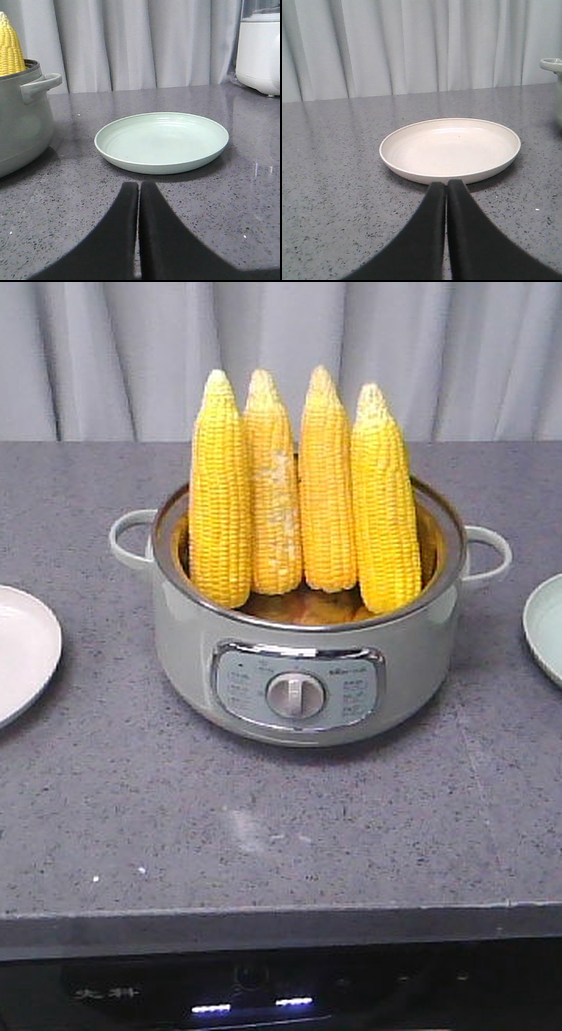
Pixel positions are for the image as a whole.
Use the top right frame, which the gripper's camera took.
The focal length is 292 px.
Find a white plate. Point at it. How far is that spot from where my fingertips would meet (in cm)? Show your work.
Where the fingertips would meet: pixel (445, 201), depth ~ 12.0 cm
White plate: pixel (450, 147), depth ~ 44.3 cm
Ahead = object depth - fingertip depth = 44.3 - 12.0 = 32.3 cm
Right of the fingertips ~ 0.9 cm
Down from the fingertips ~ -0.1 cm
Distance = sqrt(ahead**2 + right**2 + down**2) = sqrt(32.3**2 + 0.9**2 + (-0.1)**2) = 32.3 cm
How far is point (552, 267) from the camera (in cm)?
23.4
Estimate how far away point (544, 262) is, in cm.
24.0
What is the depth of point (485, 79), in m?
0.83
